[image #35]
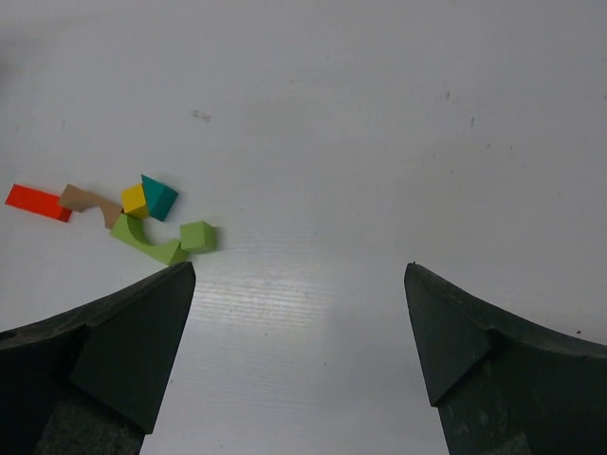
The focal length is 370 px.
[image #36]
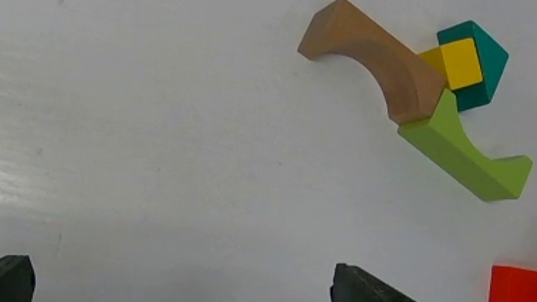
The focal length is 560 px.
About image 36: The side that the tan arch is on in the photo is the right.
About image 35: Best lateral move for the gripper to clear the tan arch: right.
